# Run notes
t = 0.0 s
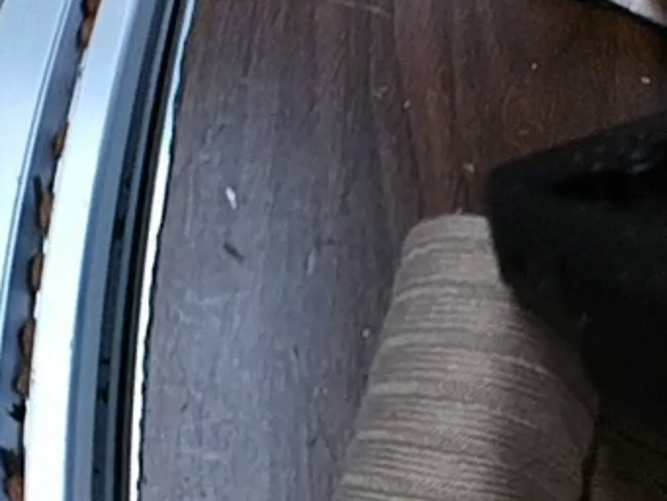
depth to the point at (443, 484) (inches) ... 3.0
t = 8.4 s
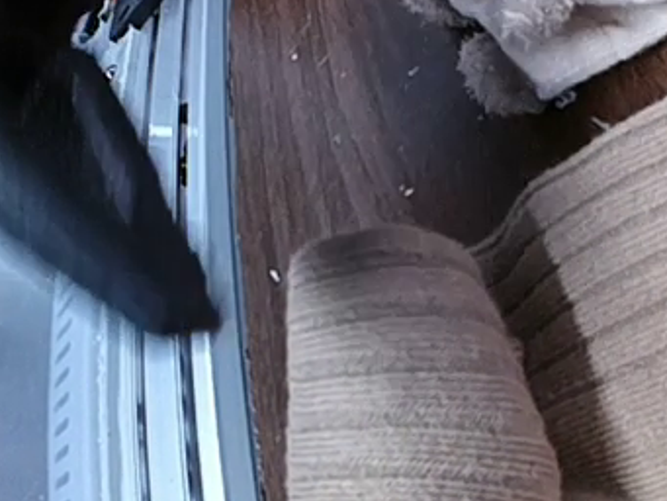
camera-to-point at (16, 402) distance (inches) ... 11.8
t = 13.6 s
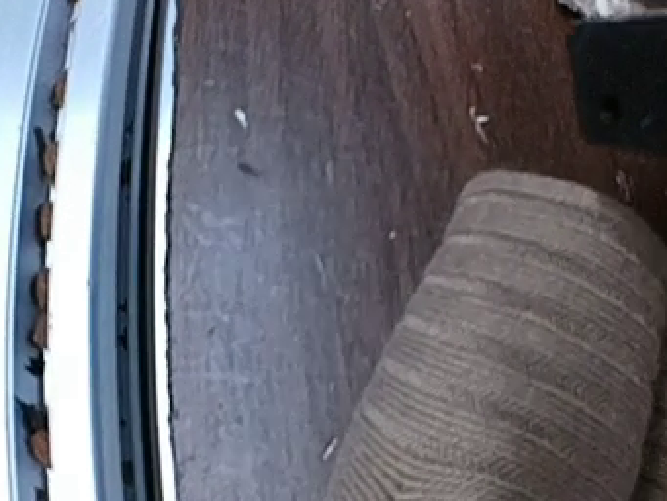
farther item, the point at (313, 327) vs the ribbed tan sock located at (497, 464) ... point at (313, 327)
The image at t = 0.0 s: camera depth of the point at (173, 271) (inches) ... 5.0
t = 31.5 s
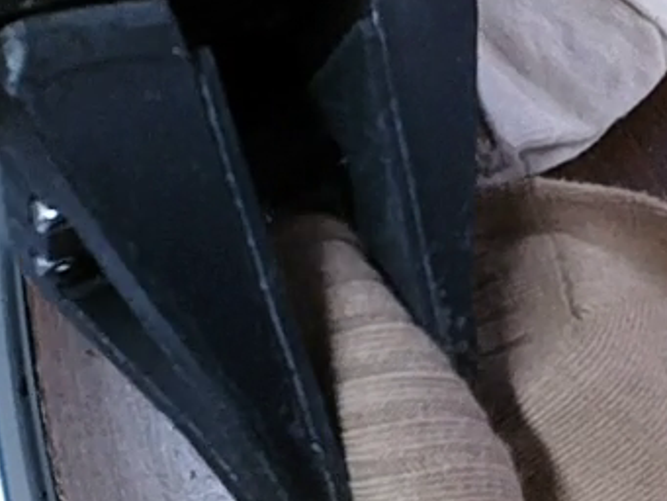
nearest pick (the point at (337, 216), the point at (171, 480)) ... point at (337, 216)
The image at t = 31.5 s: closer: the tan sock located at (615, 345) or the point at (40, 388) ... tan sock located at (615, 345)
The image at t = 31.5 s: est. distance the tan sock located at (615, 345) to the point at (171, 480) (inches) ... 3.5
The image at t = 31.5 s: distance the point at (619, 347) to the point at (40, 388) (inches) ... 4.9
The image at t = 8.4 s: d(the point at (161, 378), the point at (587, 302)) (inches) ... 5.2
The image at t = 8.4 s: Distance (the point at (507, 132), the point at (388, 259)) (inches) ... 1.6
